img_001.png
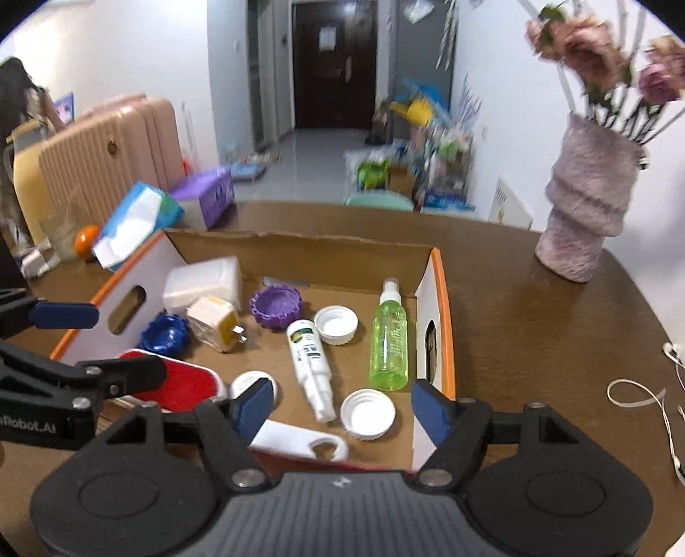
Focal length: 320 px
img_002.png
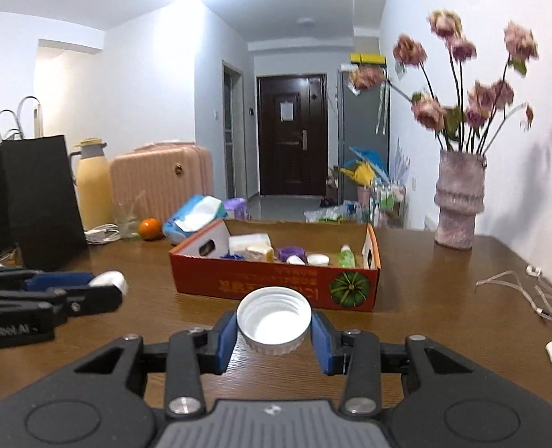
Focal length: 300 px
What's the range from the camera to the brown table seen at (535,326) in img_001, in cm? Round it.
The brown table seen at (535,326) in img_001 sits about 33 cm away.
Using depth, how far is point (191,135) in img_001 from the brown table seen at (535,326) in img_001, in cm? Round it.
About 295 cm, straight-line.
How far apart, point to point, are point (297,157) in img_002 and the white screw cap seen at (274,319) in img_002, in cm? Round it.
Close to 498 cm.
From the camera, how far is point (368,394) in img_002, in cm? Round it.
6 cm from the camera.
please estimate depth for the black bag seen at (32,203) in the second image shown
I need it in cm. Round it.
The depth is 51 cm.
